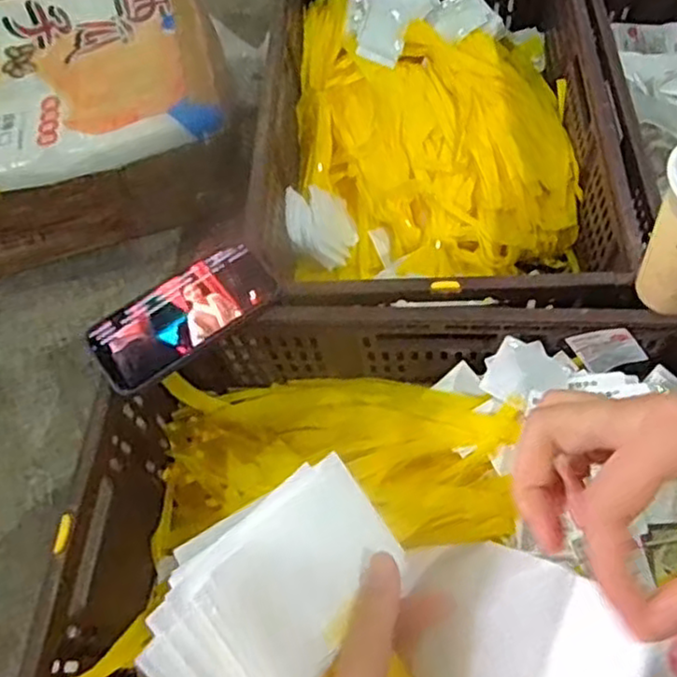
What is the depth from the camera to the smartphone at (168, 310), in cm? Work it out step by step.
Edges: (100, 366), (263, 267)
Actual size across the view ~ 17.4 cm
Size in pixels = sqrt((263 - 100)**2 + (366 - 267)**2) = 191 px
Focal length ~ 680 px
Distance = focal length * actual size / size in pixels = 680 * 17.4 / 191 = 61.9 cm
